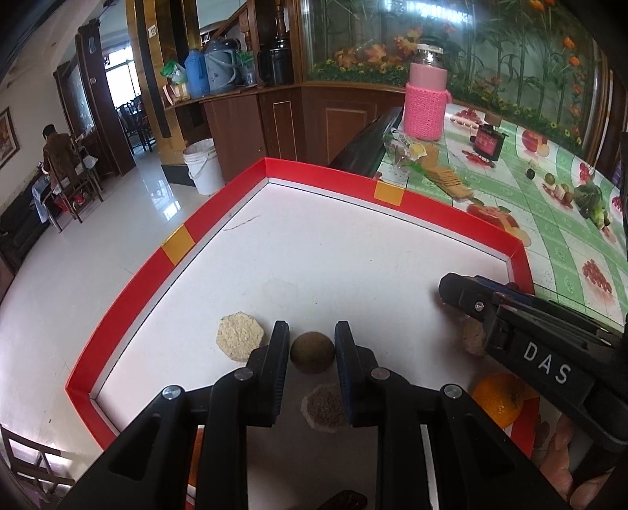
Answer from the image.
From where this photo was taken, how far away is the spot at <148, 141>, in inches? Around 109.9 inches.
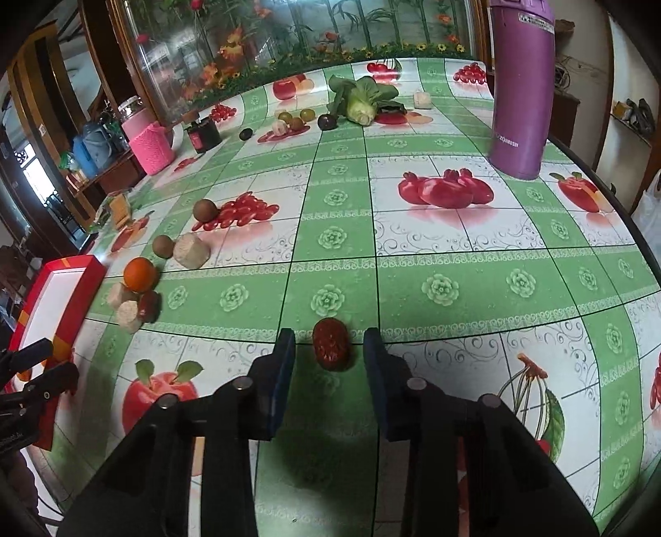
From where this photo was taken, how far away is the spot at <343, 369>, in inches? Around 4.7 inches.
